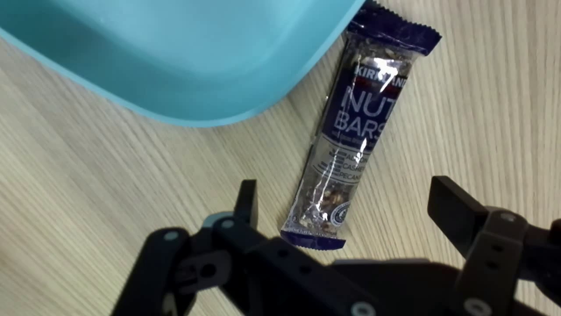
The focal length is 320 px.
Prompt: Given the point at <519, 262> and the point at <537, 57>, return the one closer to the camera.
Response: Going with the point at <519, 262>.

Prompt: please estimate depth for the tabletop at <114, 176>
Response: 20.9 cm.

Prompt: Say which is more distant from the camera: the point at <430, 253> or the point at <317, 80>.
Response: Probably the point at <430, 253>.

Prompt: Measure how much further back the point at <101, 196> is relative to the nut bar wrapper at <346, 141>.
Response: Just about 3.2 cm.

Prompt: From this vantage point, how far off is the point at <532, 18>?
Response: That's 17.6 cm.

